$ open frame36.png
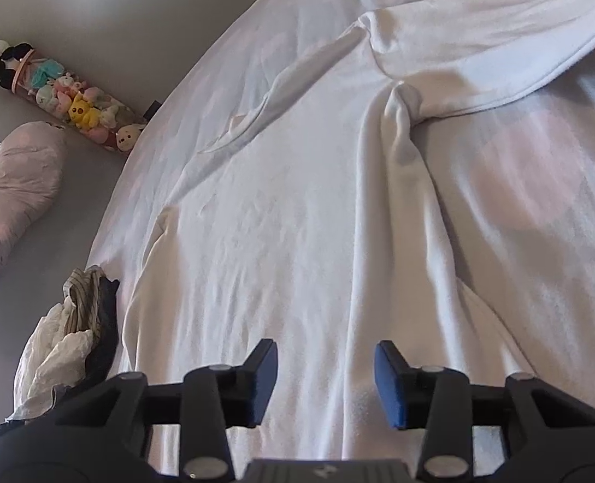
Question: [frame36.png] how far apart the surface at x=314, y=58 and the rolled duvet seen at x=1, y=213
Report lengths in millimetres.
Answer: 1675

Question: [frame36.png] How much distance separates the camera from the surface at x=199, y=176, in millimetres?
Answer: 526

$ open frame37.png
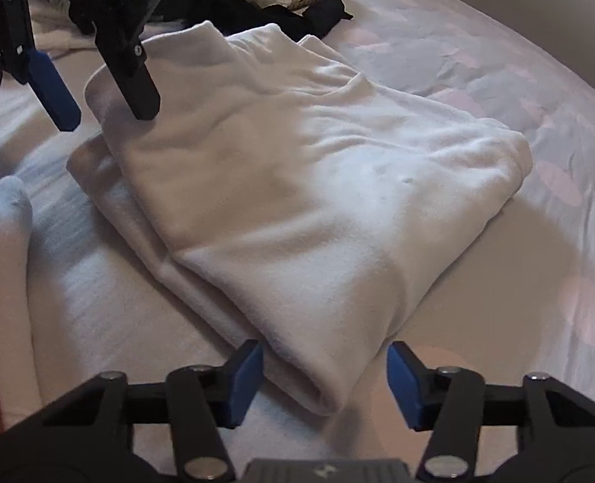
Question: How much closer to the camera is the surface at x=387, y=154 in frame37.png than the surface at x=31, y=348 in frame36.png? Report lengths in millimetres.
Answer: 399

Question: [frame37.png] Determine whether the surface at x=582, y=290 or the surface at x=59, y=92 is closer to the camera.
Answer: surface at x=59, y=92

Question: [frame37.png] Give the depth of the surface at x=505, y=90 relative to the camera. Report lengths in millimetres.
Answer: 528

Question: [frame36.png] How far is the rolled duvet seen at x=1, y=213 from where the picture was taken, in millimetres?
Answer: 1445

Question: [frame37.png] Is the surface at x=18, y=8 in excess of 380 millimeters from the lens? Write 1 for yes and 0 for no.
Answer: 0

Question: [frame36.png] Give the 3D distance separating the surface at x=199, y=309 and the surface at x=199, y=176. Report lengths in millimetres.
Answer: 209

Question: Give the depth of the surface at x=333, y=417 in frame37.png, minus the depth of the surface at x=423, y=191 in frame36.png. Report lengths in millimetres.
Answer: -61

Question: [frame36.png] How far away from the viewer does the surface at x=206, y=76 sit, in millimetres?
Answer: 914

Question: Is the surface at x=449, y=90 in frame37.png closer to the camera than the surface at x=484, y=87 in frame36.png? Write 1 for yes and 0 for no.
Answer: 0

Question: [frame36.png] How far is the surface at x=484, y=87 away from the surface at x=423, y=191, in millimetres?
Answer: 88

